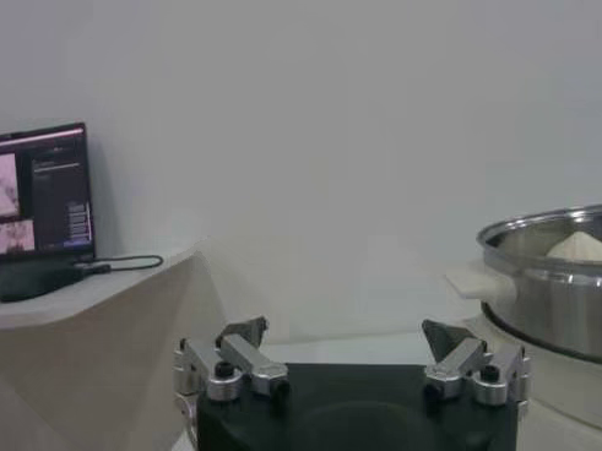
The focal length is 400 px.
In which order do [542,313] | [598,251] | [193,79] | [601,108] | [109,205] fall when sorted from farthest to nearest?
[109,205], [193,79], [601,108], [598,251], [542,313]

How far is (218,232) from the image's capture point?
784 millimetres

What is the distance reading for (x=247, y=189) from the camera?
2.501 feet

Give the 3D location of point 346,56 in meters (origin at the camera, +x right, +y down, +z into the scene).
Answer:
(0.080, -0.293, 0.698)

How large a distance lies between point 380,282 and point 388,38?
1.393ft

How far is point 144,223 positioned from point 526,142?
718mm

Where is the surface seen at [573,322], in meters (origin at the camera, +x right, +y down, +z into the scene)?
(0.197, 0.070, 0.276)

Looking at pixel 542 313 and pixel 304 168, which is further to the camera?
pixel 304 168

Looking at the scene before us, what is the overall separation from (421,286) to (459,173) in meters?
0.208

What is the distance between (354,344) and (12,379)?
0.774 metres

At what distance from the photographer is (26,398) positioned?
927mm

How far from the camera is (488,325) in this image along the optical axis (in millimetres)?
364

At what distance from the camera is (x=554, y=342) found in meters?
0.291

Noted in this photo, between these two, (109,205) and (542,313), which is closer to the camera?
(542,313)

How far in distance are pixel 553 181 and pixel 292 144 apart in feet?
1.477

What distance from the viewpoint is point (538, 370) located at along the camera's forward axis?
1.028 ft

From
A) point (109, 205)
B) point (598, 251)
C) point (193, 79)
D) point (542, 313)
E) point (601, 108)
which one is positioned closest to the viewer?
point (542, 313)

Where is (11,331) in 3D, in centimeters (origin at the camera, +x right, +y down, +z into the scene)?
(-62.4, 22.9, 91.1)

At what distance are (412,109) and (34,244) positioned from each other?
2.458 feet

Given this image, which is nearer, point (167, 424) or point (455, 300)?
point (455, 300)

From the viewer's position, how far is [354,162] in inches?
28.02

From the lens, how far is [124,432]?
88.5cm

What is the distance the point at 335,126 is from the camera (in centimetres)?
71.4
